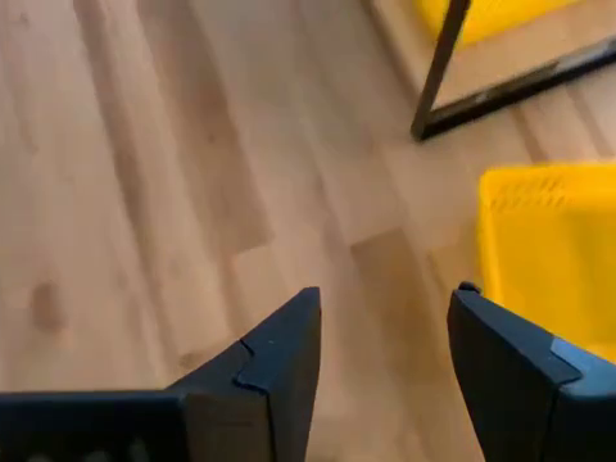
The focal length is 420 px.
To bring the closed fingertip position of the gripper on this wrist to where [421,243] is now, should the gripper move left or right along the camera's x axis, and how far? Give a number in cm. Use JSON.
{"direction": "right", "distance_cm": 5.3}

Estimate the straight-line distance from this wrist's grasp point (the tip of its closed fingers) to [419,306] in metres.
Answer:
0.161

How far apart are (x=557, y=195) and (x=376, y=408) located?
0.557 feet

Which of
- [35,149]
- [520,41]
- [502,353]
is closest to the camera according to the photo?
[502,353]

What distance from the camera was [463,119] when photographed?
0.274m

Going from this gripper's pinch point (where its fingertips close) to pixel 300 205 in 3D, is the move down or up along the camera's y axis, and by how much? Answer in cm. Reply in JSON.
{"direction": "up", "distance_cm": 3.5}

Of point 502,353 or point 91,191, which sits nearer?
point 502,353

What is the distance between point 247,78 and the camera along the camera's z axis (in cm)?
30.3

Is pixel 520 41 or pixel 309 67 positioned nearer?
pixel 520 41

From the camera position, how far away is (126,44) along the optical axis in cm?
31.9

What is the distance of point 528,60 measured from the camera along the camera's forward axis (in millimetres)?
242

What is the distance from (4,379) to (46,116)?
0.585ft

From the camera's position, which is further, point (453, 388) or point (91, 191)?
point (91, 191)

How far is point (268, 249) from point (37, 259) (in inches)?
6.07

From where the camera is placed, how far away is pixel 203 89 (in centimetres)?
30.5

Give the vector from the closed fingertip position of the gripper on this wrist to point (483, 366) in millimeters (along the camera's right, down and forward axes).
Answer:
(14, 9, -27)

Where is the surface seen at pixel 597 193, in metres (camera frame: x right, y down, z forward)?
(0.176, -0.023, 0.236)

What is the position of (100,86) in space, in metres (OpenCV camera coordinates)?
(-0.148, -0.104, 0.314)

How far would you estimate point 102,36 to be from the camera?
32.2 centimetres

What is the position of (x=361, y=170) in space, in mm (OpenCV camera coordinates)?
(37, -41, 280)

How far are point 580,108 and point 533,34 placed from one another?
66 mm

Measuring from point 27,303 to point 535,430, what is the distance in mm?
313

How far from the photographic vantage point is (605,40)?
24.0cm

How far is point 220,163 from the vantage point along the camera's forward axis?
0.292 meters

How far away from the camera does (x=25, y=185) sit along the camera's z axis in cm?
30.5

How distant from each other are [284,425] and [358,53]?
28.3cm

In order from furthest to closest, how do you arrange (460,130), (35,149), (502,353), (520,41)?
(35,149), (460,130), (520,41), (502,353)
